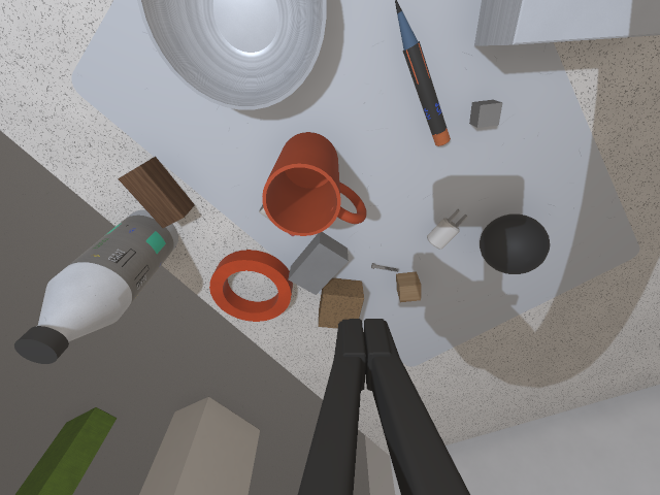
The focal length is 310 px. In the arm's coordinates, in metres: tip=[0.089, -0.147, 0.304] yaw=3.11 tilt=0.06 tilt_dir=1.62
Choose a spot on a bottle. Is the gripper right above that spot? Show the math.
Bottle: at (98, 286)
Where the gripper would land: (343, 159)
Gap right in the picture ~ -0.223 m
Gap up in the picture ~ -0.068 m
Picture right, in the arm's axes = (cos(yaw), sin(yaw)) = (cos(3.11), sin(3.11)) = (-1.000, 0.032)
Picture up, in the arm's axes = (-sin(yaw), cos(yaw)) = (-0.032, -1.000)
Move = gap right * picture right + gap up * picture up = -0.223 * (-1.000, 0.032) + (-0.068) * (-0.032, -1.000) = (0.225, 0.061) m
Goal = tip + move = (0.089, -0.147) + (0.225, 0.061) = (0.314, -0.086) m
Distance to move = sqrt(0.225**2 + 0.061**2) = 0.233 m
Lined up (within 0.02 m)? 0.233 >= 0.02, so no
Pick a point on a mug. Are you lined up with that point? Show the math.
Mug: at (306, 189)
Where the gripper would land: (343, 159)
Gap right in the picture ~ -0.042 m
Gap up in the picture ~ -0.031 m
Picture right, in the arm's axes = (cos(yaw), sin(yaw)) = (cos(3.11), sin(3.11)) = (-1.000, 0.032)
Picture up, in the arm's axes = (-sin(yaw), cos(yaw)) = (-0.032, -1.000)
Move = gap right * picture right + gap up * picture up = -0.042 * (-1.000, 0.032) + (-0.031) * (-0.032, -1.000) = (0.043, 0.030) m
Goal = tip + move = (0.089, -0.147) + (0.043, 0.030) = (0.132, -0.117) m
Distance to move = sqrt(0.043**2 + 0.030**2) = 0.052 m
Lined up (within 0.02 m)? 0.052 >= 0.02, so no
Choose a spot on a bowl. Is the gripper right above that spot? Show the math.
Bowl: at (237, 45)
Where the gripper would land: (343, 159)
Gap right in the picture ~ -0.096 m
Gap up in the picture ~ 0.109 m
Picture right, in the arm's axes = (cos(yaw), sin(yaw)) = (cos(3.11), sin(3.11)) = (-1.000, 0.032)
Picture up, in the arm's axes = (-sin(yaw), cos(yaw)) = (-0.032, -1.000)
Move = gap right * picture right + gap up * picture up = -0.096 * (-1.000, 0.032) + 0.109 * (-0.032, -1.000) = (0.093, -0.112) m
Goal = tip + move = (0.089, -0.147) + (0.093, -0.112) = (0.182, -0.259) m
Distance to move = sqrt(0.093**2 + (-0.112)**2) = 0.146 m
Lined up (within 0.02 m)? 0.146 >= 0.02, so no
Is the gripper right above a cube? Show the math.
Cube: at (486, 113)
Where the gripper would land: (343, 159)
Gap right in the picture ~ 0.139 m
Gap up in the picture ~ 0.047 m
Picture right, in the arm's axes = (cos(yaw), sin(yaw)) = (cos(3.11), sin(3.11)) = (-1.000, 0.032)
Picture up, in the arm's axes = (-sin(yaw), cos(yaw)) = (-0.032, -1.000)
Move = gap right * picture right + gap up * picture up = 0.139 * (-1.000, 0.032) + 0.047 * (-0.032, -1.000) = (-0.141, -0.043) m
Goal = tip + move = (0.089, -0.147) + (-0.141, -0.043) = (-0.052, -0.190) m
Distance to move = sqrt((-0.141)**2 + (-0.043)**2) = 0.147 m
Lined up (within 0.02 m)? 0.147 >= 0.02, so no
